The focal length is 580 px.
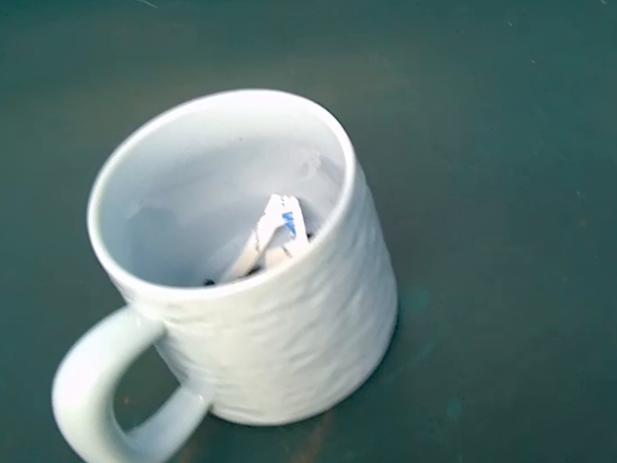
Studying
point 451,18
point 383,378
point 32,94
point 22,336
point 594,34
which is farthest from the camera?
point 32,94

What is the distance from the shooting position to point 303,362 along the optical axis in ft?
0.70

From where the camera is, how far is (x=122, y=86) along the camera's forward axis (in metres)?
0.41

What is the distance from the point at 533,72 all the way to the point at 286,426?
0.805ft

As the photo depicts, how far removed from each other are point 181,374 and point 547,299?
0.16m

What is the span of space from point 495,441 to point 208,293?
0.408ft

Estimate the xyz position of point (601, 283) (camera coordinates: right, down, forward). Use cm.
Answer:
(13.8, 2.2, 24.9)

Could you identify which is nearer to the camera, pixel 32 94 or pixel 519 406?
pixel 519 406

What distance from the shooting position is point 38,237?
344mm

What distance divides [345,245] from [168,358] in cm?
7.5

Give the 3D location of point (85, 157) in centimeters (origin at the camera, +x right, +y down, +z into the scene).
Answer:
(-11.9, -3.8, 37.8)

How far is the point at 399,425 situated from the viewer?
9.20 inches

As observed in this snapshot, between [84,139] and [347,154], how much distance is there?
0.23 m

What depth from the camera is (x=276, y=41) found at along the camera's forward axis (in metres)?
0.41

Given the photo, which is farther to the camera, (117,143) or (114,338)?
(117,143)

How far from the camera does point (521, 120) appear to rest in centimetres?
32.4

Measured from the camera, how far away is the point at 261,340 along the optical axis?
201 millimetres

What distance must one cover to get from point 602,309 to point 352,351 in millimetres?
117

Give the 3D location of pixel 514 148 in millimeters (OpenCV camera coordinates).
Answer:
(117, -44, 312)

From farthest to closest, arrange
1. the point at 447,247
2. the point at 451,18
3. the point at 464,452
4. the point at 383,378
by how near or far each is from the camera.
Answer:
the point at 451,18
the point at 447,247
the point at 383,378
the point at 464,452

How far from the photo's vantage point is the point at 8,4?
0.50 m

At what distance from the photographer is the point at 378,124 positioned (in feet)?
1.13

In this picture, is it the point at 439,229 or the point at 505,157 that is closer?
the point at 439,229
